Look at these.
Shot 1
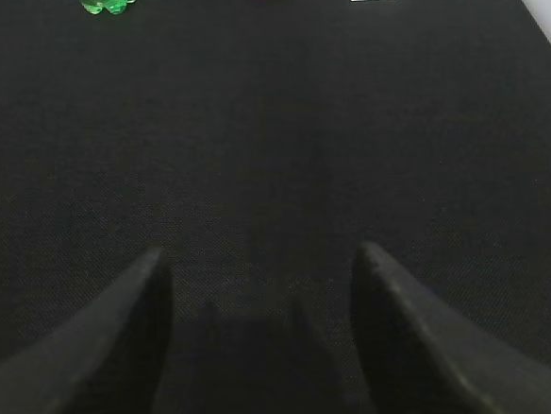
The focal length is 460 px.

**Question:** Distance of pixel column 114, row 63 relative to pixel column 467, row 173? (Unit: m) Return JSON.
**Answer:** {"answer_m": 0.29}

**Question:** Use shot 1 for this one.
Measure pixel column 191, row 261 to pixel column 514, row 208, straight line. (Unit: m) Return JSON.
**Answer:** {"answer_m": 0.21}

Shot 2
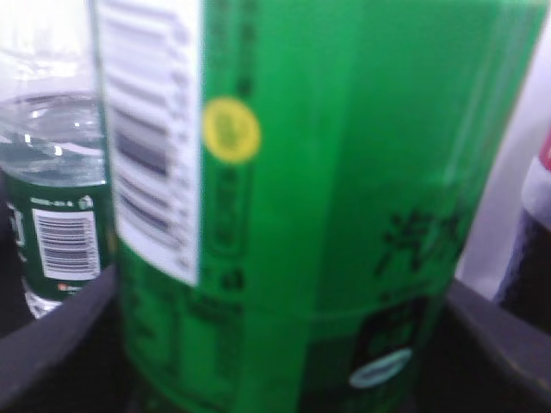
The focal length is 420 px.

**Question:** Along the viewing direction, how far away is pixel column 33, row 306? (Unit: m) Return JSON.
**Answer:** {"answer_m": 0.18}

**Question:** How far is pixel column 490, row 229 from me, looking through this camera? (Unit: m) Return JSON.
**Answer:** {"answer_m": 0.21}

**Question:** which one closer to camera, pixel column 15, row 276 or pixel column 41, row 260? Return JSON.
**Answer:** {"answer": "pixel column 41, row 260"}

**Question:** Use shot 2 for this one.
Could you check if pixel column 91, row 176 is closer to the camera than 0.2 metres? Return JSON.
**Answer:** {"answer": true}

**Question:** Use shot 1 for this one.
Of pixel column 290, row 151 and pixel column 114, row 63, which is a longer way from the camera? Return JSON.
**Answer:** {"answer": "pixel column 114, row 63"}

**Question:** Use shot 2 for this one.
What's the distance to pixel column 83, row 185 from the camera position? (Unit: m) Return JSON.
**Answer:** {"answer_m": 0.15}

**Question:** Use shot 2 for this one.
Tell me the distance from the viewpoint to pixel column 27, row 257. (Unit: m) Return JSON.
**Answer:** {"answer_m": 0.17}

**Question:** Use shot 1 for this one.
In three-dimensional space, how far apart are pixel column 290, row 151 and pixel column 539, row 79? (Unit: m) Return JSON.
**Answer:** {"answer_m": 0.21}

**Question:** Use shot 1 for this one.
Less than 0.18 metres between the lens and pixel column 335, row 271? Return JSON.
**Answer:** {"answer": false}

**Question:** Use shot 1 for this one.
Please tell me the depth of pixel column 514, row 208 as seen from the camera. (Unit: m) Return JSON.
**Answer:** {"answer_m": 0.31}

